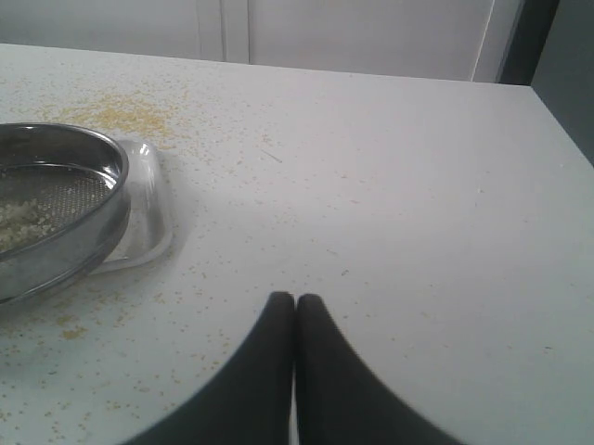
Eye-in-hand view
closer to camera: the spot at pixel [133, 142] or the spot at pixel [60, 368]? The spot at pixel [60, 368].
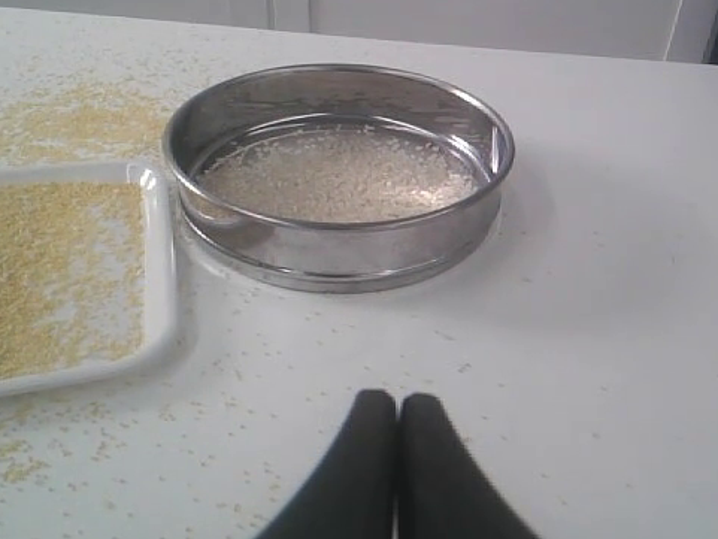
closer to camera: the spot at pixel [203, 375] or the spot at pixel [684, 268]? The spot at pixel [203, 375].
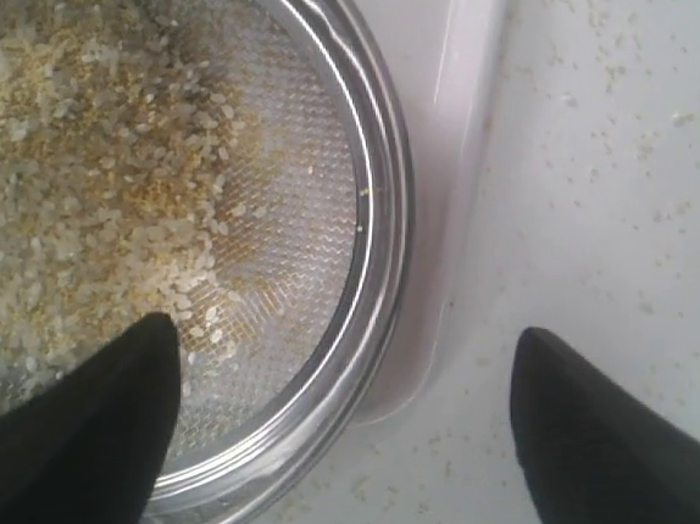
closer to camera: the spot at pixel [106, 416] or the spot at pixel [125, 206]? The spot at pixel [106, 416].
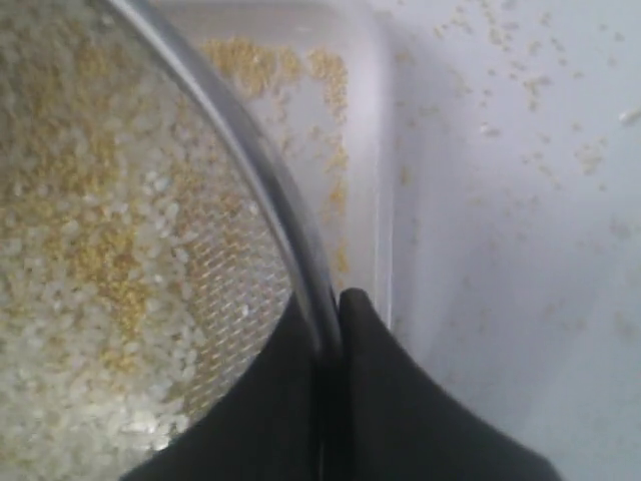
closer to camera: the spot at pixel [600, 301] or the spot at pixel [157, 350]? The spot at pixel [157, 350].
